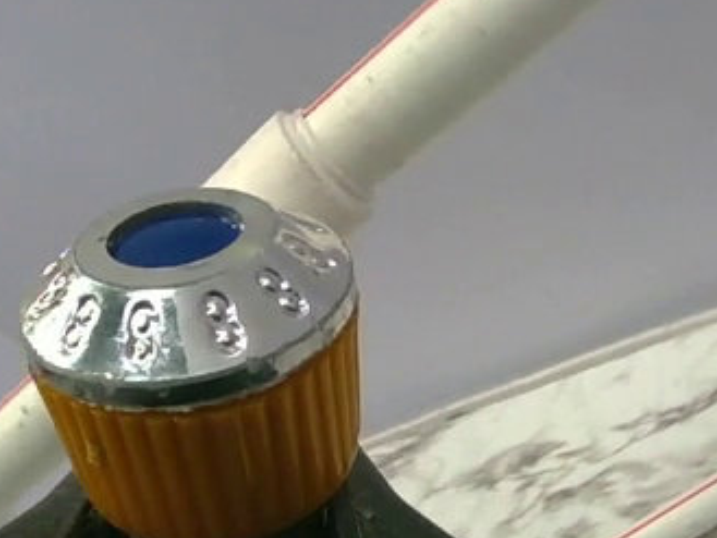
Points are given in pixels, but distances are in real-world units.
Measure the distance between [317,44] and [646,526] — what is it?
1.240ft

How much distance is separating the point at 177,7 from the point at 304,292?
1.774 feet

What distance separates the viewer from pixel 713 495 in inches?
20.21

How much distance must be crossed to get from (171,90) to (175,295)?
578 mm

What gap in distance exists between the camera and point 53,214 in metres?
0.75

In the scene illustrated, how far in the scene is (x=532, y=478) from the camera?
65.5cm

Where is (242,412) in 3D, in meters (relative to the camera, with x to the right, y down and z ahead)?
(-0.012, 0.015, 0.086)

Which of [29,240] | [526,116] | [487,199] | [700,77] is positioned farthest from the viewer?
[29,240]

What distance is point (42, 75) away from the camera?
2.122 feet

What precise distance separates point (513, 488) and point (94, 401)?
2.022 ft

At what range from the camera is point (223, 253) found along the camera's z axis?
0.09 metres

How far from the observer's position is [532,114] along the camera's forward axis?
0.59m

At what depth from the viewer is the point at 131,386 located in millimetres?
82

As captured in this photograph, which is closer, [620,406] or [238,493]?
[238,493]

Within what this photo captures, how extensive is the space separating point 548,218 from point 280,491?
56.7cm

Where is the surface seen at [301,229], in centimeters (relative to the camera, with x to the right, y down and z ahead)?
(-0.7, -0.4, 10.0)

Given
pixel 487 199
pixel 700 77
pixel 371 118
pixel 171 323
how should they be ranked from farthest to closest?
pixel 487 199 → pixel 700 77 → pixel 371 118 → pixel 171 323

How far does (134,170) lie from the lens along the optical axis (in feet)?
2.29

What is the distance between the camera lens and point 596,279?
0.67 metres

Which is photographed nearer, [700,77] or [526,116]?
[700,77]

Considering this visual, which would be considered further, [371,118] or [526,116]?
[526,116]

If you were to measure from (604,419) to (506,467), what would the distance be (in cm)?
8.7

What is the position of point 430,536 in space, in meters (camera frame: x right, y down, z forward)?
(0.008, 0.030, 0.095)
